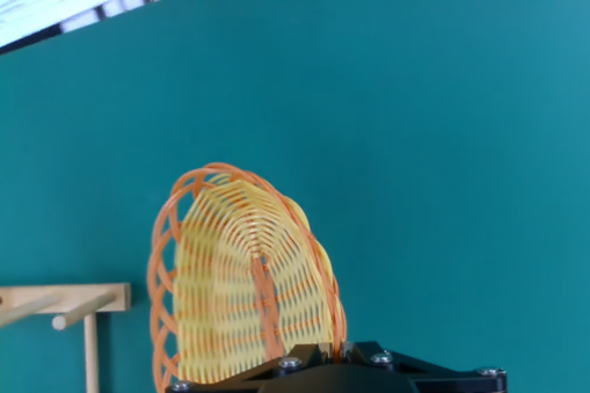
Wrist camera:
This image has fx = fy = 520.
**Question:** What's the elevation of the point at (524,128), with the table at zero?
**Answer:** 0.0 in

